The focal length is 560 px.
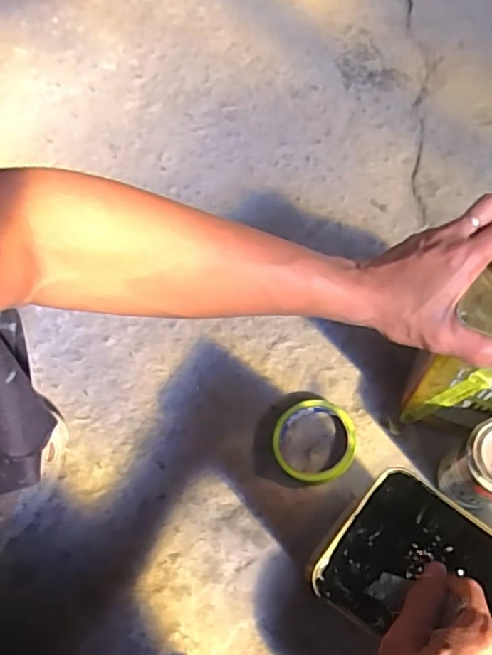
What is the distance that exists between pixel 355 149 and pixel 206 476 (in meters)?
0.532

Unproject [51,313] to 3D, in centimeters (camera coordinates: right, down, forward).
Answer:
(-25.2, -0.7, 79.8)

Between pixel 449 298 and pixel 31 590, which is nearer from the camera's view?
pixel 449 298

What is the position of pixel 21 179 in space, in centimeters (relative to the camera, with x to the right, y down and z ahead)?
(-11.4, -7.1, 32.8)

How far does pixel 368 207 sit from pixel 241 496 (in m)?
0.450

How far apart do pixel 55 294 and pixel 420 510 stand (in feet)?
1.304

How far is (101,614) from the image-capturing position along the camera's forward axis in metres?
0.579

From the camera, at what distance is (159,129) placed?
956 millimetres

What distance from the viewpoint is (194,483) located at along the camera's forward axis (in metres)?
0.633

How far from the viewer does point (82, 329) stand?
0.776 m

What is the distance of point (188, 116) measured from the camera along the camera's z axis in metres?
0.962

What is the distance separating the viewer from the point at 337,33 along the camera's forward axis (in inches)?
41.94

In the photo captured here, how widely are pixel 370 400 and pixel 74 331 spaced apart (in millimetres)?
396

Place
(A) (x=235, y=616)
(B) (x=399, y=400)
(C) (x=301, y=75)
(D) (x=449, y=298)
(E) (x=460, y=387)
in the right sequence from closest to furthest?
(D) (x=449, y=298)
(E) (x=460, y=387)
(A) (x=235, y=616)
(B) (x=399, y=400)
(C) (x=301, y=75)

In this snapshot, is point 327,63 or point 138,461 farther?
point 327,63

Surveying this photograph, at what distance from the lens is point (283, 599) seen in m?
0.561

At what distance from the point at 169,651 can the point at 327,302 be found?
410 mm

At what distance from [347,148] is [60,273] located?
25.01 inches

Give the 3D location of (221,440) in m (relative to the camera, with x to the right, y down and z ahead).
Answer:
(-0.029, 0.137, 0.655)

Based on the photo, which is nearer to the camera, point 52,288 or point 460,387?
point 52,288

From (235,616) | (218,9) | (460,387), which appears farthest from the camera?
(218,9)

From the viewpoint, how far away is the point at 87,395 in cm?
72.4

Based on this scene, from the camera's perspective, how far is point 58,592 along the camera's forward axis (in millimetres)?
597
